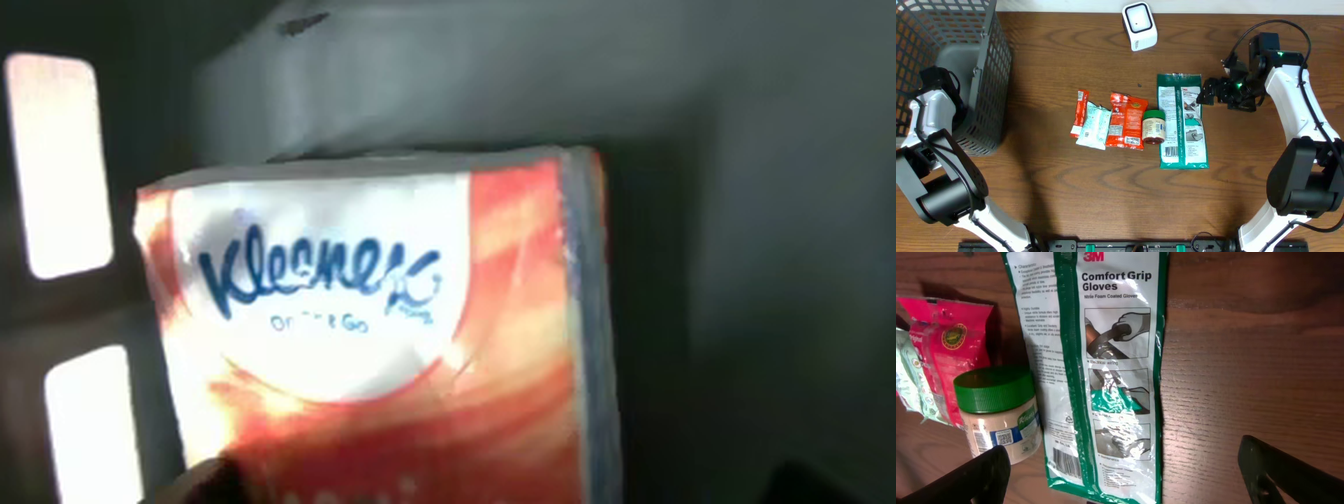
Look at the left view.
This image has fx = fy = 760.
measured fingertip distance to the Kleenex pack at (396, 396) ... 1.1 inches.
